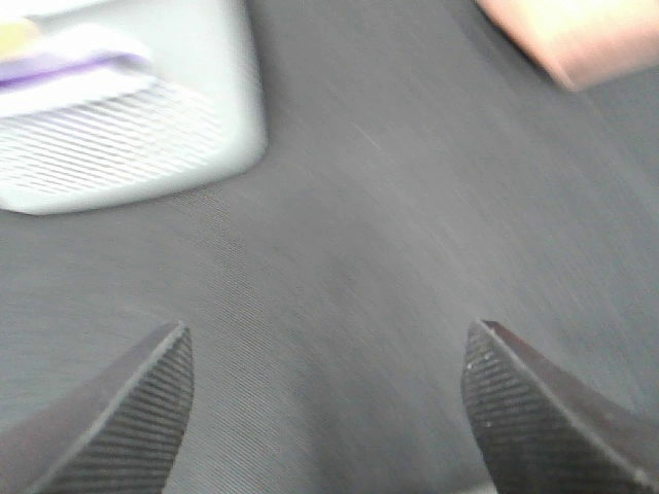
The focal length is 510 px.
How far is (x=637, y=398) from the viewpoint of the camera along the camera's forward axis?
13.20 inches

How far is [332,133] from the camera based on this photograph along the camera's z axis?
0.484 m

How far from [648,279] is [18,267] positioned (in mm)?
492

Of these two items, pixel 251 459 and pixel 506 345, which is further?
pixel 251 459

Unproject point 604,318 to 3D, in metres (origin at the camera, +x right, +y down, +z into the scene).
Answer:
(0.199, 0.067, 0.367)

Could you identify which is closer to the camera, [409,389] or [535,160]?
[409,389]

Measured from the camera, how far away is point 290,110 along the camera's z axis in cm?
50.3

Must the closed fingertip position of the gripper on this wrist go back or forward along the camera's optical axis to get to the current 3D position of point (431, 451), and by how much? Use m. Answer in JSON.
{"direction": "forward", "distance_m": 0.202}

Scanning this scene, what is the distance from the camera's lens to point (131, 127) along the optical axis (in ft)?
1.183

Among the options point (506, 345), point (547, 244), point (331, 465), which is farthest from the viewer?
point (547, 244)

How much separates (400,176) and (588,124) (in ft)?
0.610

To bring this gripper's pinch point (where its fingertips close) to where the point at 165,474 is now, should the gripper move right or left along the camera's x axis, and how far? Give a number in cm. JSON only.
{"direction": "left", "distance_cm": 3.3}

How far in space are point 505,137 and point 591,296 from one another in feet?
0.544

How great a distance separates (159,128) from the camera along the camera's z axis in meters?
0.367

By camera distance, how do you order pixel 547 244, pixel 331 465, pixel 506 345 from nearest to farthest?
pixel 506 345
pixel 331 465
pixel 547 244

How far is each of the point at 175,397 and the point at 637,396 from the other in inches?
13.26

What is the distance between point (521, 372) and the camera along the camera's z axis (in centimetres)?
9.3

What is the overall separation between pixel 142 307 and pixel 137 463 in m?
0.320

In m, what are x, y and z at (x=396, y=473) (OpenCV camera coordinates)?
(0.043, 0.154, 0.317)

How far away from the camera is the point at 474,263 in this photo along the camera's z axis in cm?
39.7

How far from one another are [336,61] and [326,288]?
0.882ft

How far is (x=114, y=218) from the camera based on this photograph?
1.436 ft

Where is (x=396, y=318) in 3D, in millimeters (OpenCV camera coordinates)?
(51, 69, 375)

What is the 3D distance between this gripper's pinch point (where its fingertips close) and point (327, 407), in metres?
0.239

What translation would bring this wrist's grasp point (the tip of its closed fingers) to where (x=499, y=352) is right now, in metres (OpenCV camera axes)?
(0.034, -0.007, -0.020)

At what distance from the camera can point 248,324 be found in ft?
1.240

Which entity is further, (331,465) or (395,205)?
(395,205)
